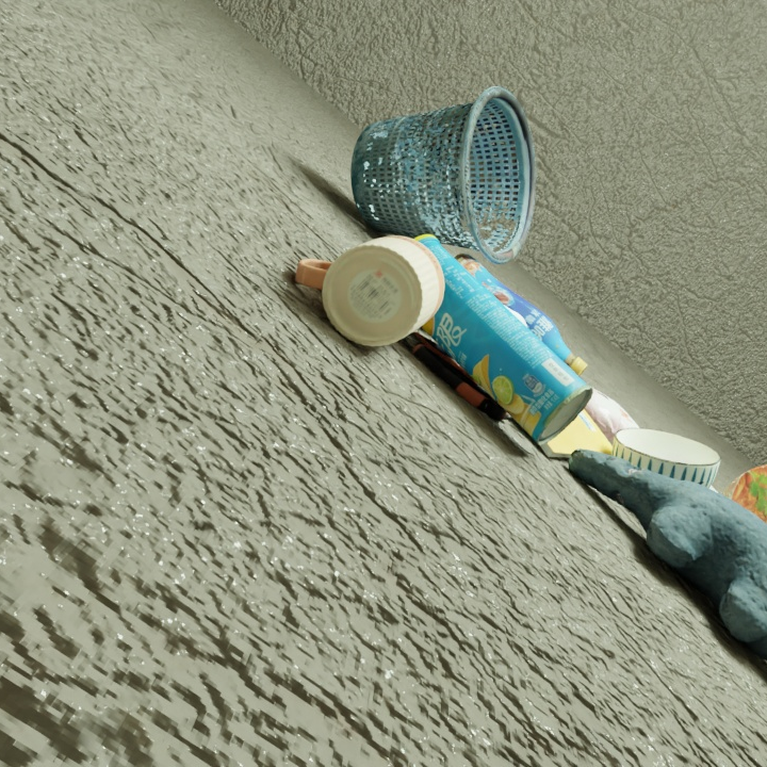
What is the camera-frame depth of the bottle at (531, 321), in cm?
125.2
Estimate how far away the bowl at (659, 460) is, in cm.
105.9
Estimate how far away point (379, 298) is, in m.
0.745
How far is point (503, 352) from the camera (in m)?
0.843
